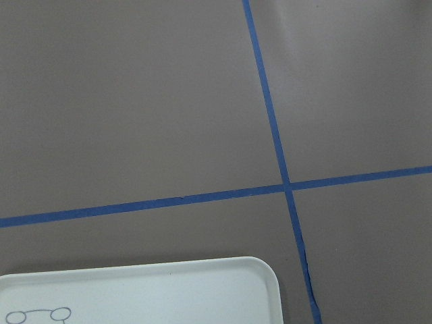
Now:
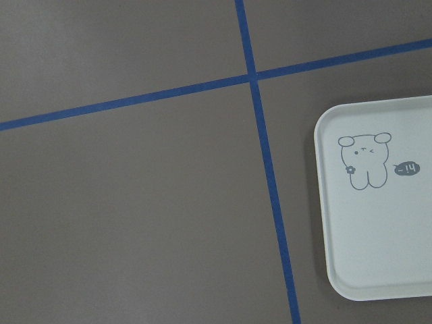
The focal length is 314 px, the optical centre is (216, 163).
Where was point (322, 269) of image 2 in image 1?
out of view
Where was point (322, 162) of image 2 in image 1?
out of view
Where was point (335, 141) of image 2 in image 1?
[2, 317]
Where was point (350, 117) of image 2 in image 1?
[27, 288]
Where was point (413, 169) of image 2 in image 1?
out of view
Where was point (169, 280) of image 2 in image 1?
out of view
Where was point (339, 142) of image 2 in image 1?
[7, 318]
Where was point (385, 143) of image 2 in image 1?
[63, 320]
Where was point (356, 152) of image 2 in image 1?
out of view
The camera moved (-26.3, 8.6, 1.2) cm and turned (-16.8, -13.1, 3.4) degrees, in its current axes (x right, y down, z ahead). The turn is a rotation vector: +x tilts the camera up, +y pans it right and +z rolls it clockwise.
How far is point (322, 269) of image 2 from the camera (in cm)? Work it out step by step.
Match in image 1: out of view, so can't triangulate
Depth by eye ≈ 36.5 cm
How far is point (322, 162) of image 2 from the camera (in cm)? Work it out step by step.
Match in image 1: out of view, so can't triangulate
Depth by eye ≈ 36.5 cm
